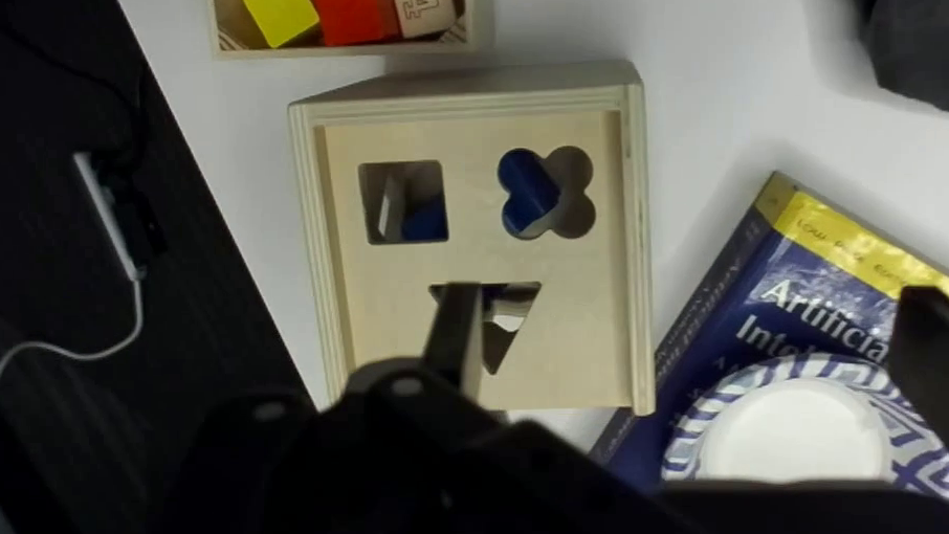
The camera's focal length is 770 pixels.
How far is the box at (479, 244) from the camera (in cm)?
31.6
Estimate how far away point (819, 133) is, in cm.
42.6
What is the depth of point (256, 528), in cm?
8.6
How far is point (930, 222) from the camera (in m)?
0.43
